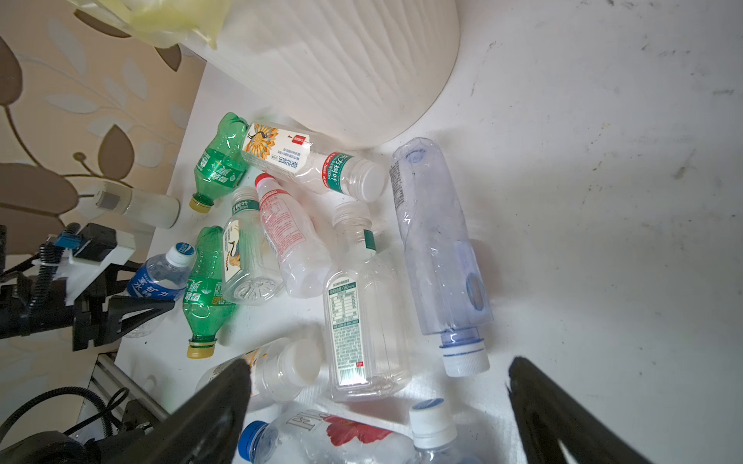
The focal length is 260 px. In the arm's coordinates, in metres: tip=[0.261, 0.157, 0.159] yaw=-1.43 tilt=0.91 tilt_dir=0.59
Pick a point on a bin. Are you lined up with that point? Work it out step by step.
Bin: pixel (341, 60)
Spot straight below the gripper: (453, 346)
Offset right in the picture: about -0.051 m
Offset up in the picture: about 0.199 m
Picture right, in the arm's axes = (cos(yaw), sin(yaw)) = (cos(-1.43), sin(-1.43)) = (0.140, -0.990)
Picture up, in the arm's axes = (-sin(yaw), cos(yaw)) = (0.990, 0.140)
Move = offset right * picture right + offset up * picture up = -0.051 * (0.140, -0.990) + 0.199 * (0.990, 0.140) = (0.190, 0.078) m
Goal = tip + move = (0.261, 0.157) + (0.190, 0.078) = (0.451, 0.235) m
Length of the move = sqrt(0.190^2 + 0.078^2) = 0.205 m
Lined up (within 0.02 m)? 0.205 >= 0.02, so no
